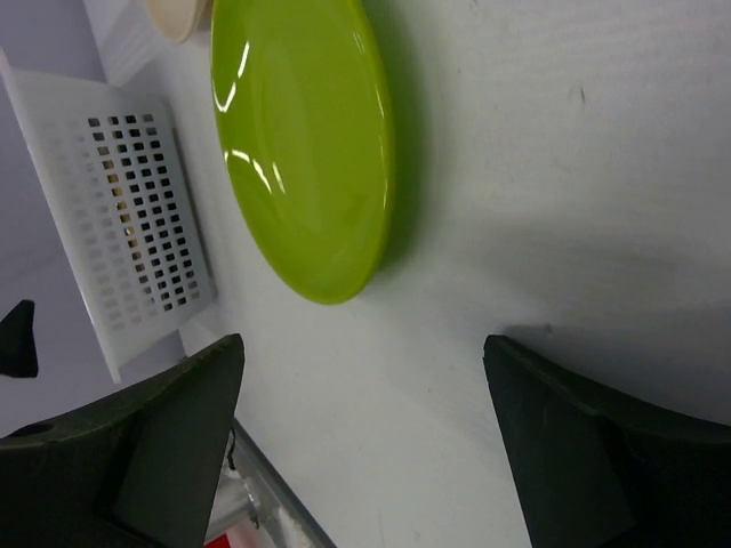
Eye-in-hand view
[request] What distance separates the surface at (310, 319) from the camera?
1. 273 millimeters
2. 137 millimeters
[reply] 1. 273 millimeters
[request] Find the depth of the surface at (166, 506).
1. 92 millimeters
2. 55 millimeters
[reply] 1. 92 millimeters
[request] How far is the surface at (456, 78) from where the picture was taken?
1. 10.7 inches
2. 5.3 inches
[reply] 2. 5.3 inches
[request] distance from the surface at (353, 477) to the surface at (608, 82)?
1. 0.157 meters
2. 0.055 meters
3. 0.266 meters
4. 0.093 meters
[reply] 3. 0.266 meters
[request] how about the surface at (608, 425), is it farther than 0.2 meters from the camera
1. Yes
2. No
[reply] 2. No
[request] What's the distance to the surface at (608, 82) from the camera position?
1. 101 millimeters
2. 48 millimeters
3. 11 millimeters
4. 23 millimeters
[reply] 1. 101 millimeters
